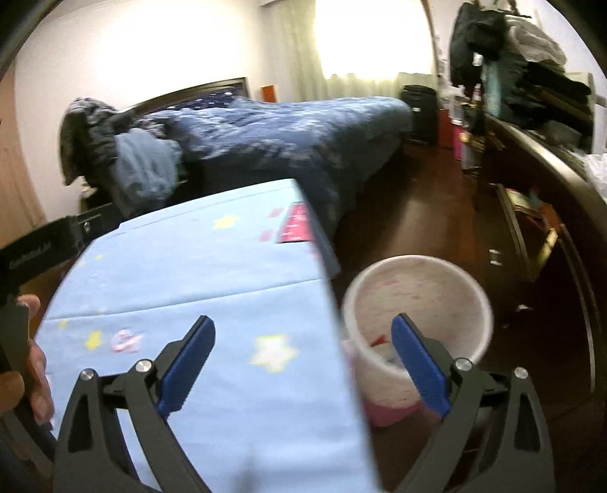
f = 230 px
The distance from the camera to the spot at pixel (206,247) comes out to 32.3 cm.
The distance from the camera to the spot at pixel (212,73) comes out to 206.9 cm.
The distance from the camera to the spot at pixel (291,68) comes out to 270.3 cm.
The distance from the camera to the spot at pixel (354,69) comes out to 234.8 cm.
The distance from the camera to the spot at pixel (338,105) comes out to 106.6 cm.
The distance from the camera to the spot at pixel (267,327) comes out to 20.5 cm.
